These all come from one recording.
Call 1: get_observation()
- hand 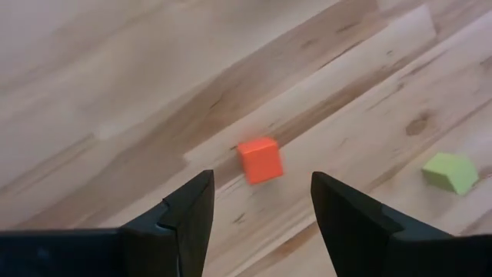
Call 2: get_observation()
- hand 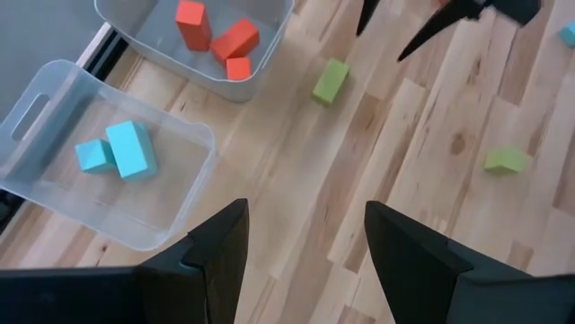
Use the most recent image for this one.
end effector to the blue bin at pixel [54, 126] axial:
23.9 cm.
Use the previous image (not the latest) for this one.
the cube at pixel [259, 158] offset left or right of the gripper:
0.1 cm left.
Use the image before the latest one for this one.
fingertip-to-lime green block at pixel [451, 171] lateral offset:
19.8 cm right.
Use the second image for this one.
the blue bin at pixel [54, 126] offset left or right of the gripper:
29.0 cm left.
